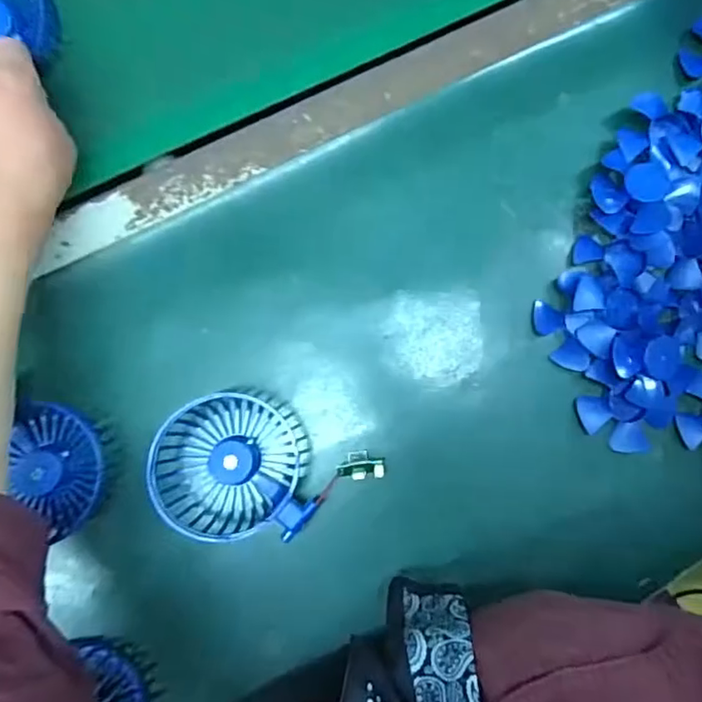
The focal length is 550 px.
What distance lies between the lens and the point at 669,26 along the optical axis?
0.403m

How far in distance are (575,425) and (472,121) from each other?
0.241 metres

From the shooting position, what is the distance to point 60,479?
39.5 cm

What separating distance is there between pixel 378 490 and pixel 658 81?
15.33 inches

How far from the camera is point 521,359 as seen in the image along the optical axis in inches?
15.78

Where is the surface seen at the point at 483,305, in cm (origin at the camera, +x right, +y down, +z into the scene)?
(10.5, -3.6, 41.1)

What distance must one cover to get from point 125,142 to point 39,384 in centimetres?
20.7

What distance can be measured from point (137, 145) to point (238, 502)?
1.020ft

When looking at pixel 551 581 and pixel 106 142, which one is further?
pixel 106 142

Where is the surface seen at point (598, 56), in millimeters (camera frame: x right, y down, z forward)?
(200, -238, 403)

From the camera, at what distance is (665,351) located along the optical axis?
1.188ft

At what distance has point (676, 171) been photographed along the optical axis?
36.4 cm

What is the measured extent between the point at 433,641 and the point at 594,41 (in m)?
0.440

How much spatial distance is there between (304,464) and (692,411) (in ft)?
0.950

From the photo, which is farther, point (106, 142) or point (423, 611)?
point (106, 142)

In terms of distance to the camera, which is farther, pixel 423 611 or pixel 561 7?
pixel 561 7

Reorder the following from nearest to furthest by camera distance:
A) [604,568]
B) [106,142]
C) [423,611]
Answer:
1. [423,611]
2. [604,568]
3. [106,142]

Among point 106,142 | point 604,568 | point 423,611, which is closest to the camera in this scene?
point 423,611

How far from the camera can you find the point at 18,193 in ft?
1.101

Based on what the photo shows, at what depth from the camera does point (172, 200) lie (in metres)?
0.412

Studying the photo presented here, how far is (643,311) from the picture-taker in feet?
1.202

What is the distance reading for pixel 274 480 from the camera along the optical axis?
397 mm

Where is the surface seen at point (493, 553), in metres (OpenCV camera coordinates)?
(0.107, 0.145, 0.396)
